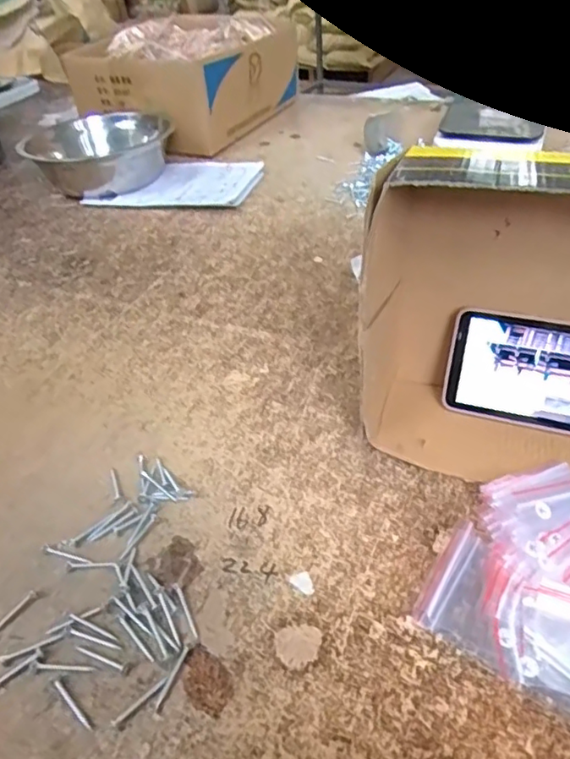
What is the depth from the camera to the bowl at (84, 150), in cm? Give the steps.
Edges: (15, 149), (173, 129)
Physical span parallel to the image plane ≈ 22.6 cm
Span in pixels = √((173 - 15)² + (149 - 129)²) = 159 px
Focal length ≈ 580 px
Distance from the camera = focal length · physical span / span in pixels = 580 · 22.6 / 159 = 82.4 cm
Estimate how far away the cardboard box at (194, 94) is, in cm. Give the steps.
Edges: (76, 107), (297, 70)
Physical span parallel to the image plane ≈ 38.2 cm
Span in pixels = √((297 - 76)² + (107 - 70)²) = 224 px
Distance from the camera = focal length · physical span / span in pixels = 580 · 38.2 / 224 = 98.9 cm
